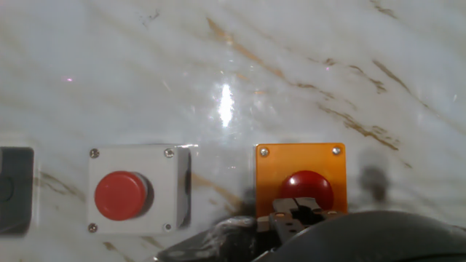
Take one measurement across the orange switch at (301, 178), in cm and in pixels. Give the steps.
Physical size ≈ 7.0 cm
Endpoints: (256, 180), (345, 178)
Size in pixels = √((345 - 256)² + (180 - 178)²) = 89 px
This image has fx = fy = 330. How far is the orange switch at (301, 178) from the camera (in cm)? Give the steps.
Distance from the camera = focal length × physical size / size in pixels = 330 × 7.0 / 89 = 26.0 cm
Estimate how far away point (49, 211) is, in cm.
32.4
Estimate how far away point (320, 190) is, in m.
0.240
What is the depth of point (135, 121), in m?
0.329
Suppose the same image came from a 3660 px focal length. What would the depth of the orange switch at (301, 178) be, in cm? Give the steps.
Distance from the camera = focal length × physical size / size in pixels = 3660 × 7.0 / 89 = 287.9 cm
